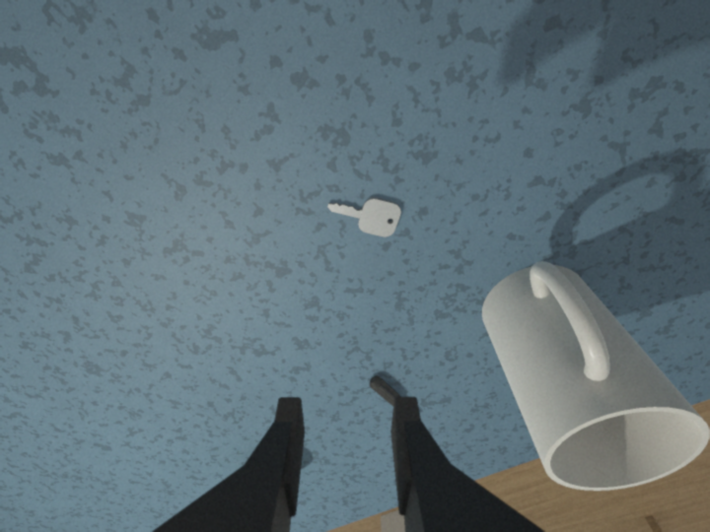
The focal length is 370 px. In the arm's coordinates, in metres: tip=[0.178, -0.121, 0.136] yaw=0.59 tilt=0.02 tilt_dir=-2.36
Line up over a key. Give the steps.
Key: at (372, 215)
Where the gripper would land: (352, 226)
Gap right in the picture ≈ 0.012 m
Gap up in the picture ≈ 0.010 m
Picture right, in the arm's axes = (cos(yaw), sin(yaw)) = (cos(0.59), sin(0.59)) = (0.831, 0.556)
Picture up, in the arm's axes = (-sin(yaw), cos(yaw)) = (-0.556, 0.831)
Move = gap right × picture right + gap up × picture up = 0.012 × (0.831, 0.556) + 0.010 × (-0.556, 0.831) = (0.004, 0.015) m
Target = tip + move = (0.178, -0.121) + (0.004, 0.015) = (0.182, -0.106) m
Distance to move = √(0.004² + 0.015²) = 0.016 m
Lined up before moving (within 0.02 m)? 0.016 < 0.02, so yes
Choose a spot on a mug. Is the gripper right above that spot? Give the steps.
Mug: at (589, 390)
Where the gripper would land: (352, 226)
Gap right in the picture ≈ 0.114 m
Gap up in the picture ≈ -0.034 m
Picture right, in the arm's axes = (cos(yaw), sin(yaw)) = (cos(0.59), sin(0.59)) = (0.831, 0.556)
Picture up, in the arm's axes = (-sin(yaw), cos(yaw)) = (-0.556, 0.831)
Move = gap right × picture right + gap up × picture up = 0.114 × (0.831, 0.556) + (-0.034) × (-0.556, 0.831) = (0.114, 0.035) m
Target = tip + move = (0.178, -0.121) + (0.114, 0.035) = (0.292, -0.086) m
Distance to move = √(0.114² + 0.035²) = 0.119 m
Lined up (within 0.02 m)? 0.119 ≥ 0.02, so no
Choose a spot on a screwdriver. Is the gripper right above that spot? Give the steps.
Screwdriver: at (383, 389)
Where the gripper would land: (352, 226)
Gap right in the picture ≈ 0.027 m
Gap up in the picture ≈ -0.150 m
Picture right, in the arm's axes = (cos(yaw), sin(yaw)) = (cos(0.59), sin(0.59)) = (0.831, 0.556)
Picture up, in the arm's axes = (-sin(yaw), cos(yaw)) = (-0.556, 0.831)
Move = gap right × picture right + gap up × picture up = 0.027 × (0.831, 0.556) + (-0.150) × (-0.556, 0.831) = (0.106, -0.110) m
Target = tip + move = (0.178, -0.121) + (0.106, -0.110) = (0.284, -0.231) m
Distance to move = √(0.106² + (-0.110)²) = 0.153 m
Lined up (within 0.02 m)? 0.153 ≥ 0.02, so no
